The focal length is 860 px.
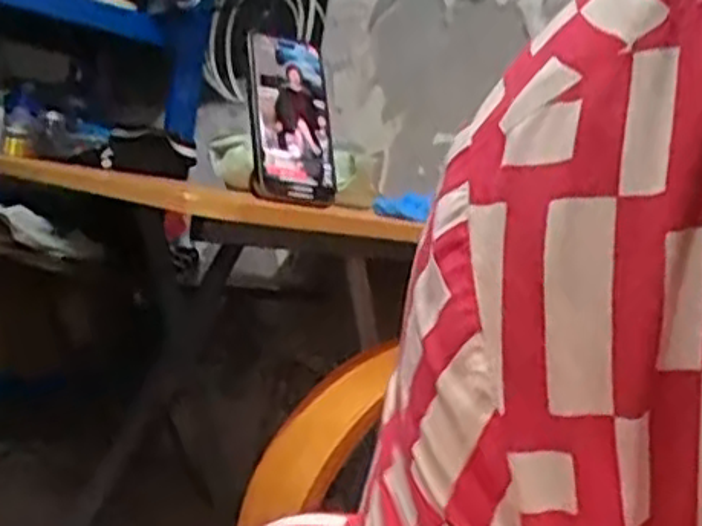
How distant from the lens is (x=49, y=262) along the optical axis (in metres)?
1.431

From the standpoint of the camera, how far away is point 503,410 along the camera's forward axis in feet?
0.823

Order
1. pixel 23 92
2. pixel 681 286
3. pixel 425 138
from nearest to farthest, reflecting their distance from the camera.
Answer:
1. pixel 681 286
2. pixel 425 138
3. pixel 23 92

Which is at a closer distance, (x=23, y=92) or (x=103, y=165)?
(x=103, y=165)

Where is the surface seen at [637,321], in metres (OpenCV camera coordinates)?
(0.077, 0.016, 0.235)

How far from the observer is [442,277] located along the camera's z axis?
0.260 meters

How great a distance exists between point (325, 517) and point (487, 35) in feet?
3.551

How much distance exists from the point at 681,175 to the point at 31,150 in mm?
1617

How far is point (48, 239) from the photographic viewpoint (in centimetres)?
142.4

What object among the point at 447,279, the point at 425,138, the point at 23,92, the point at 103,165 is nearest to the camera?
the point at 447,279

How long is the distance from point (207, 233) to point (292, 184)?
0.084 meters

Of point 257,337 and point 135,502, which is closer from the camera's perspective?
point 135,502

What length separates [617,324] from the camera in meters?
0.237

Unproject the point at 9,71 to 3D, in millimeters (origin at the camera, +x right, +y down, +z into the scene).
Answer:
(-844, -475, 2096)

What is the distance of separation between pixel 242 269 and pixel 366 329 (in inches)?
20.29

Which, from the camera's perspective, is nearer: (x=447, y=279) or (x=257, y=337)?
(x=447, y=279)

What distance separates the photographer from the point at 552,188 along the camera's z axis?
24.4cm

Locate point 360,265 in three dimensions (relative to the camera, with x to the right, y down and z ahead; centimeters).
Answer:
(0.9, 0.2, 89.8)

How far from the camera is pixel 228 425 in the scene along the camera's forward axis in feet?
5.059

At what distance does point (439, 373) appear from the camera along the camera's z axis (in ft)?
0.841

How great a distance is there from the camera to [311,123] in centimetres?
78.0

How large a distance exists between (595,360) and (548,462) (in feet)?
0.107

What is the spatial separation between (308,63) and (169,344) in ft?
2.247
